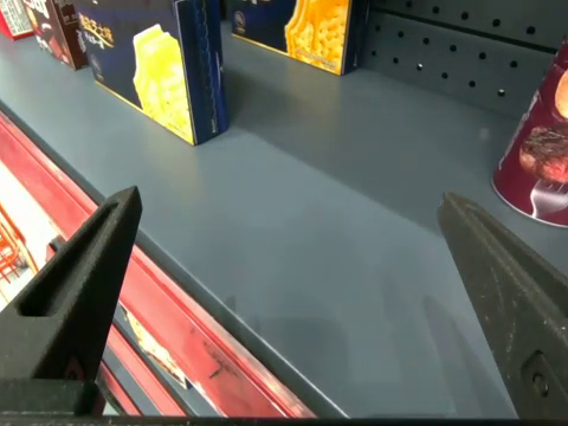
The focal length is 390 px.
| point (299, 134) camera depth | 31.4cm. |
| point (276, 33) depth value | 45.5cm. |
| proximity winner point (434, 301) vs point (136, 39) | Point (434, 301). |
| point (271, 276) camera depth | 21.6cm. |
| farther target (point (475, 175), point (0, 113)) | Point (0, 113). |
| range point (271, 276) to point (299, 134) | 14.1cm. |
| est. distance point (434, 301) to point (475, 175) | 12.0cm. |
